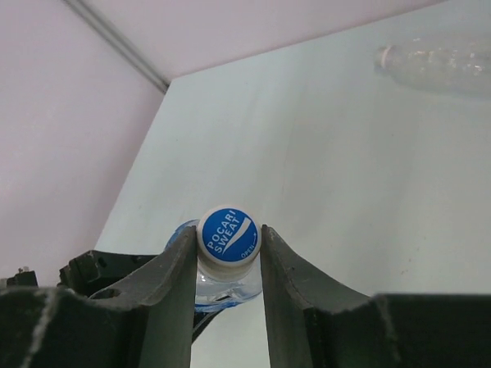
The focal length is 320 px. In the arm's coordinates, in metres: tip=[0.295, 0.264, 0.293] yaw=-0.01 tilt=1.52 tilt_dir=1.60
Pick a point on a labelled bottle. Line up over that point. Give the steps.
Labelled bottle: at (452, 65)
Spot straight below the gripper: (229, 234)
Offset right in the picture ~ 0.175 m
Offset up in the picture ~ 0.316 m
Picture right, in the arm's axes = (cos(yaw), sin(yaw)) = (cos(-0.01), sin(-0.01)) = (1.000, -0.010)
Picture up, in the arm's axes = (-sin(yaw), cos(yaw)) = (0.010, 1.000)
Move = offset right * picture right + offset up * picture up = 0.175 * (1.000, -0.010) + 0.316 * (0.010, 1.000) = (0.178, 0.314) m
New position = tip + move = (0.295, 0.264) + (0.178, 0.314) = (0.473, 0.578) m
Length of the move = sqrt(0.178**2 + 0.314**2) = 0.361 m
Lined up already (within 0.02 m)? 0.361 >= 0.02, so no
